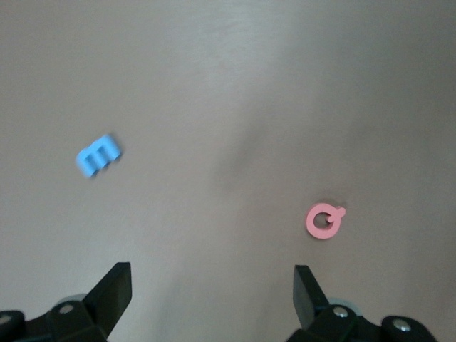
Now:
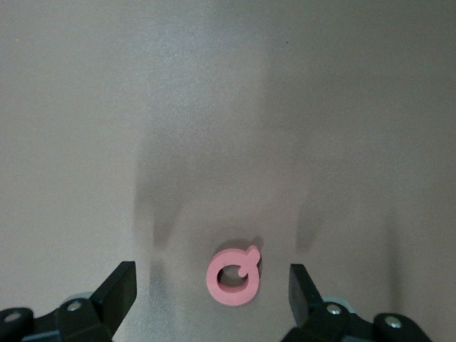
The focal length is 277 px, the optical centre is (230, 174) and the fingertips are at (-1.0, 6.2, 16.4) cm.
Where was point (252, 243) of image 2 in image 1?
[340, 204]
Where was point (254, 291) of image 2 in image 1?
[334, 232]
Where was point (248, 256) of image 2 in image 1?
[337, 211]
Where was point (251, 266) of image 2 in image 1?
[337, 217]
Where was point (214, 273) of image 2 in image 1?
[314, 214]
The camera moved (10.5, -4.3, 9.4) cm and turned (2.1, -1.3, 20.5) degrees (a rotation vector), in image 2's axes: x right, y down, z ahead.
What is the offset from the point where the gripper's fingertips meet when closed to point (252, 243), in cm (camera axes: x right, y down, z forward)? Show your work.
Same point in image 1: (340, 204)
Lens distortion: small
With the camera's turn undone = (340, 204) rotated by (-2.1, 1.3, -20.5) degrees = (353, 172)
Disparity in x = 353 − 252 = 101 px
Pixels from centre = 353 − 230 = 123 px
Depth = (focal length × move right − pixels from centre × move ahead) ÷ disparity = (277 × 10.5 − 123 × 9.4) ÷ 101 = (2908.5 − 1156.2) ÷ 101 = 1752.3 ÷ 101 = 17.3 cm
Right of the camera = (x − centre x) × depth ÷ focal length = (252 − 230) × 17.3 ÷ 277 = 1.4 cm
Down from the camera = (y − centre y) × depth ÷ focal length = (243 − 174) × 17.3 ÷ 277 = 4.3 cm
Offset = (right, down, depth) − fingertips = (1.4, 4.3, 17.3) − (-1.0, 6.2, 16.4) = (2.4, -1.9, 0.9) cm
Between the fingers? maybe
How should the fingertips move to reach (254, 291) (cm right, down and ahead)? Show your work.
Same point in image 1: (334, 232)
Lens distortion: small
With the camera's turn undone = (334, 232) rotated by (-2.1, 1.3, -20.5) degrees = (358, 201)
Disparity in x = 358 − 254 = 104 px
Pixels from centre = 358 − 230 = 128 px
Depth = (focal length × move right − pixels from centre × move ahead) ÷ disparity = (277 × 10.5 − 128 × 9.4) ÷ 104 = (2908.5 − 1203.2) ÷ 104 = 1705.3 ÷ 104 = 16.4 cm
Right of the camera = (x − centre x) × depth ÷ focal length = (254 − 230) × 16.4 ÷ 277 = 1.4 cm
Down from the camera = (y − centre y) × depth ÷ focal length = (291 − 174) × 16.4 ÷ 277 = 6.9 cm
Offset = (right, down, depth) − fingertips = (1.4, 6.9, 16.4) − (-1.0, 6.2, 16.4) = (2.4, 0.7, 0.0) cm
Between the fingers? maybe
